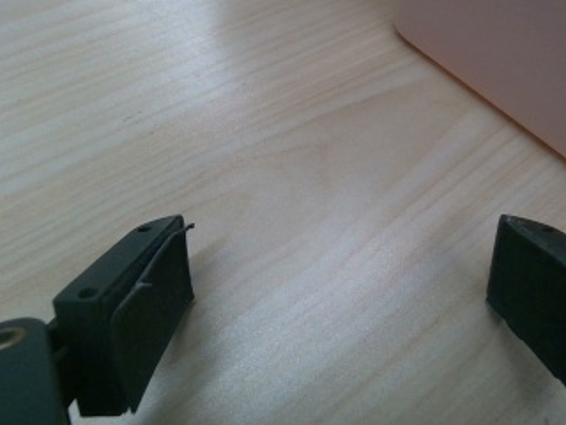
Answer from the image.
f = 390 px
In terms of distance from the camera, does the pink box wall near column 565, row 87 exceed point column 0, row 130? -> no
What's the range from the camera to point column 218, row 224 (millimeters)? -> 113 mm
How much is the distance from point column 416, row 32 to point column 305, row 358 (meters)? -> 0.122 m
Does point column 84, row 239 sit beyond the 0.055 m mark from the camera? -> yes
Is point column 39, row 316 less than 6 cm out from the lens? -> no
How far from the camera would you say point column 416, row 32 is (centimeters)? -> 14.1 cm
